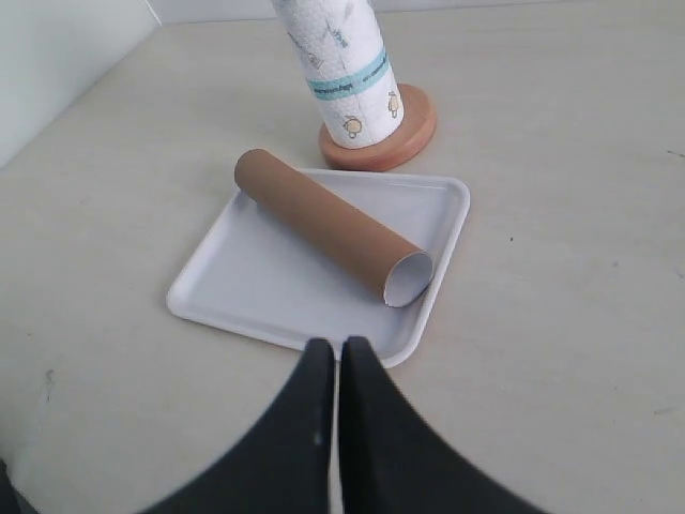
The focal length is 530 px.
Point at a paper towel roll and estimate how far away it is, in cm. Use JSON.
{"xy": [336, 38], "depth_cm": 46.1}
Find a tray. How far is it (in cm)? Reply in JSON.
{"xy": [253, 281], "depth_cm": 49.7}
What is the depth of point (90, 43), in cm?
96.1
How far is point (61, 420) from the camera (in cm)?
47.1
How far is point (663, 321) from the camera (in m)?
0.34
